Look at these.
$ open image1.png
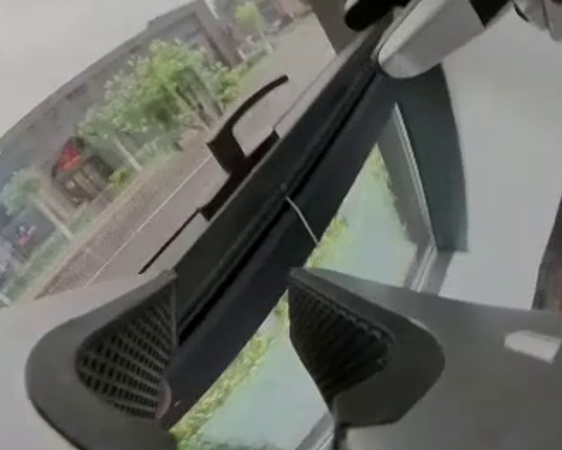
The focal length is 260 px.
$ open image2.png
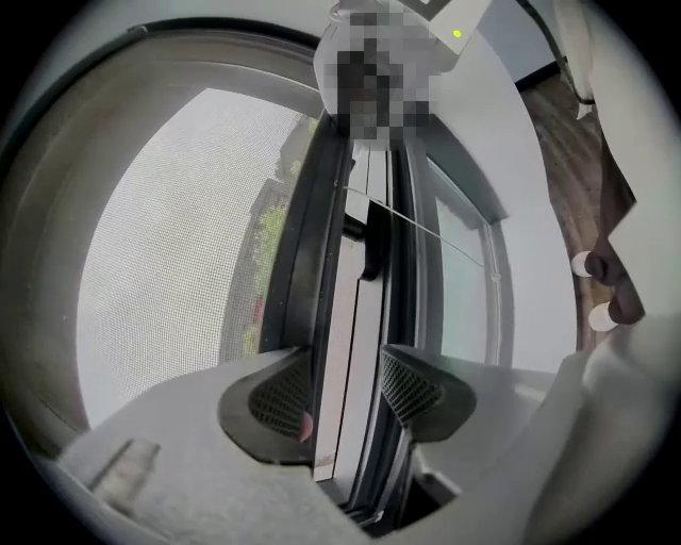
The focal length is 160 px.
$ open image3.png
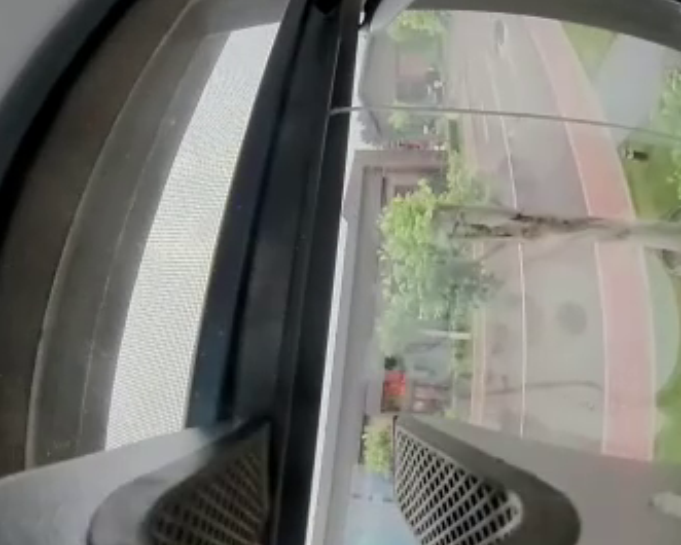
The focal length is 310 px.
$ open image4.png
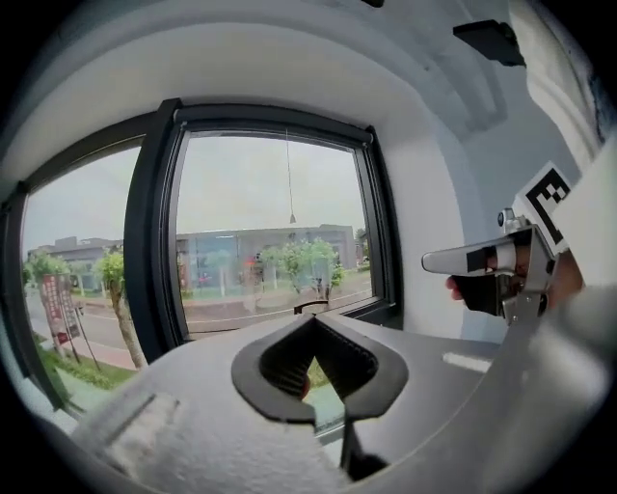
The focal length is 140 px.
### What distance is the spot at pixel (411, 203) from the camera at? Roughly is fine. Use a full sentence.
From the lens, the spot at pixel (411, 203) is about 20 in away.

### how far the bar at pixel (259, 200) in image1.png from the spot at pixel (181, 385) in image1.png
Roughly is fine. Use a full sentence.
A straight line from the bar at pixel (259, 200) in image1.png to the spot at pixel (181, 385) in image1.png would be 7 in long.

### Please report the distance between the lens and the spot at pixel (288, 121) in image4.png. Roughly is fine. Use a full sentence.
The distance from the camera to the spot at pixel (288, 121) in image4.png is 18 in.

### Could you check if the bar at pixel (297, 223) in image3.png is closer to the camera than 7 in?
Yes.

